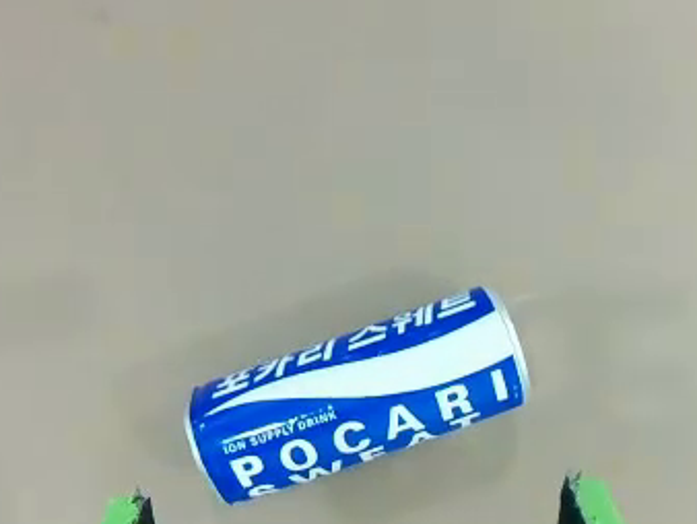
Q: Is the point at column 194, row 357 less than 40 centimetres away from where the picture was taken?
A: Yes.
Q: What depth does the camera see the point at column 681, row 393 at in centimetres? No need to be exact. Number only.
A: 31
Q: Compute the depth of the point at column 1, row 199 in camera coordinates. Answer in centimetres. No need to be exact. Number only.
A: 33
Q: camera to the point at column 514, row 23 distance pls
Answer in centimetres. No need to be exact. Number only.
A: 32
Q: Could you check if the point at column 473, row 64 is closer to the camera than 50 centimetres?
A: Yes.
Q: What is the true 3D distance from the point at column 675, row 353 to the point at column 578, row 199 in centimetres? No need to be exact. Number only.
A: 8
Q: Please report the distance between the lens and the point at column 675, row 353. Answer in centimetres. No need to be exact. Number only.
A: 31
